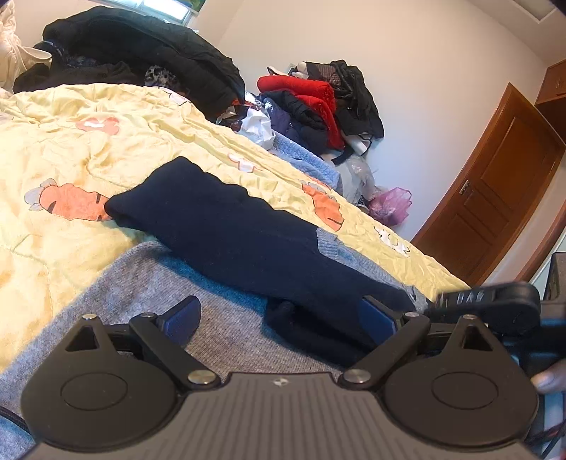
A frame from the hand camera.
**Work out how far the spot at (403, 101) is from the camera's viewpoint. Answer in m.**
1.858

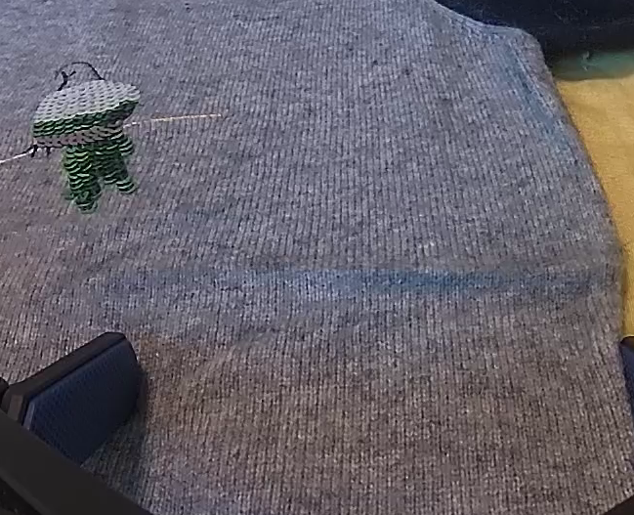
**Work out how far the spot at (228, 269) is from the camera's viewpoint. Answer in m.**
0.165

